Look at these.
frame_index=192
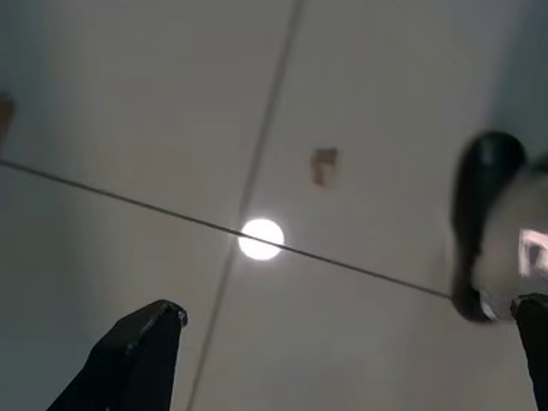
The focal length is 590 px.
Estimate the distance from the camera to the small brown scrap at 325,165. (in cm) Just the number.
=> 61.4
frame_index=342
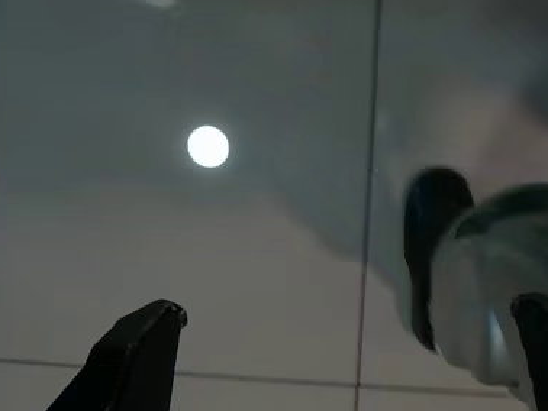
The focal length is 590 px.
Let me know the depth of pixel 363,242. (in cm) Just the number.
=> 63.3
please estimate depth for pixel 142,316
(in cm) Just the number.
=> 10.1
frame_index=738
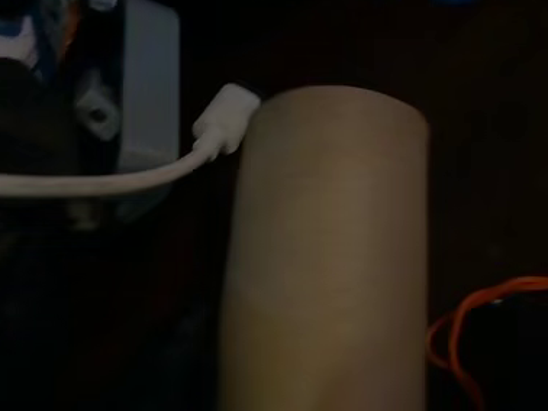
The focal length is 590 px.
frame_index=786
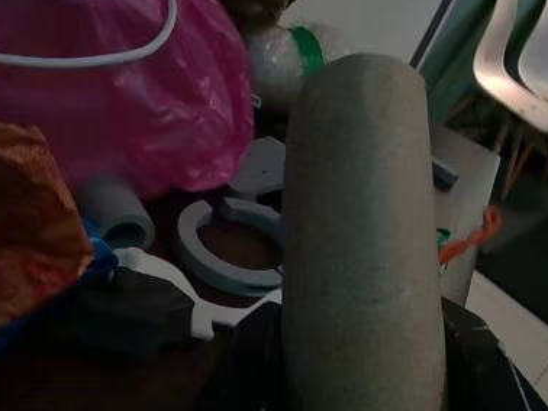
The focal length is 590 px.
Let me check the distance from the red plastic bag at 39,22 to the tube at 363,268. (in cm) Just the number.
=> 18.9
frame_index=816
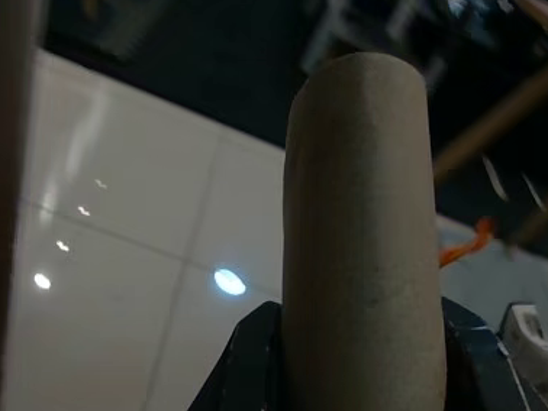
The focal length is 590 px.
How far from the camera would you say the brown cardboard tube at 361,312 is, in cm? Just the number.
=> 7.5
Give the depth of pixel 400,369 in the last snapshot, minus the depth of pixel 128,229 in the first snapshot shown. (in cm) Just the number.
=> -58.4
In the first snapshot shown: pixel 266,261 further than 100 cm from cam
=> No
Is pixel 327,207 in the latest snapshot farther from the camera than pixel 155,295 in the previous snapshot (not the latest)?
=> No
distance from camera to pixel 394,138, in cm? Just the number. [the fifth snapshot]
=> 9.0
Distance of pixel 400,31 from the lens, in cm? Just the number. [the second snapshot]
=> 57.8
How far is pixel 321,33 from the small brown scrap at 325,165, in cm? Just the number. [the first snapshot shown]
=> 13.0
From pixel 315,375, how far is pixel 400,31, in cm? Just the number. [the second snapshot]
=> 39.1
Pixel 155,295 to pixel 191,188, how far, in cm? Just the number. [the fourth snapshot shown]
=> 8.5
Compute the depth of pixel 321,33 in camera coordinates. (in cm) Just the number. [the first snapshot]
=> 58.3
